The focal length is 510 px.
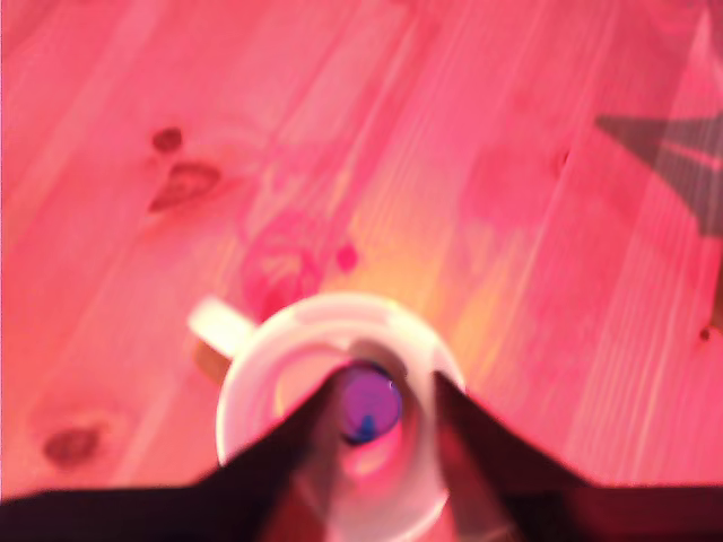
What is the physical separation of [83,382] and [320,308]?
134mm

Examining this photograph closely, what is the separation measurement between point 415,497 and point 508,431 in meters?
0.09

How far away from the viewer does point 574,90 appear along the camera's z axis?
0.29 metres

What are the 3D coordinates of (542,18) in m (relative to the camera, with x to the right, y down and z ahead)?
(0.103, -0.150, 0.298)

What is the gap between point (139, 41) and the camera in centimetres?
27.0

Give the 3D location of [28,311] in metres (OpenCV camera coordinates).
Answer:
(-0.155, 0.016, 0.237)

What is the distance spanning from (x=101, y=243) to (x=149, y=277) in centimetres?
2.9

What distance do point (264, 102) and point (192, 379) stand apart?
147 millimetres

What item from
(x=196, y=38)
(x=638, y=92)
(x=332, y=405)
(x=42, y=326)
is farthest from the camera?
(x=638, y=92)

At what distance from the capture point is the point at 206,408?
9.28 inches

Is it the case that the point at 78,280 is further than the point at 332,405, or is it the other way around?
the point at 78,280

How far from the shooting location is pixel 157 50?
0.27 metres

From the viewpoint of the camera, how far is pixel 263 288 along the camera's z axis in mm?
250

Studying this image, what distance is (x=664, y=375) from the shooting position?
261 mm

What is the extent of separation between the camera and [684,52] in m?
0.30

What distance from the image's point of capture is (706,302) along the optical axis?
272 millimetres

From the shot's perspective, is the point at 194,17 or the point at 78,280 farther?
the point at 194,17
